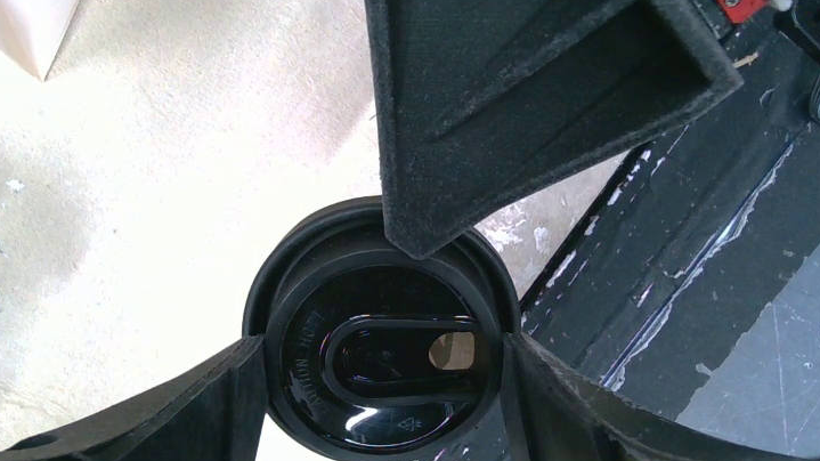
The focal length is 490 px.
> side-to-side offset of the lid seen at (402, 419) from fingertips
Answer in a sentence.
That's 0.4 cm right.
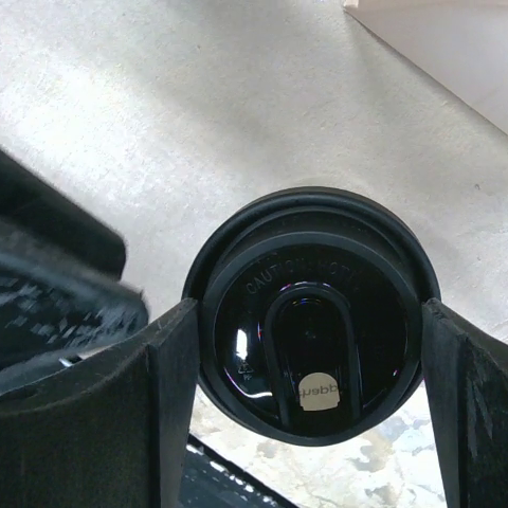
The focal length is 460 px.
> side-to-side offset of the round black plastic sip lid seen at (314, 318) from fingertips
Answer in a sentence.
That's 0.1 cm right.
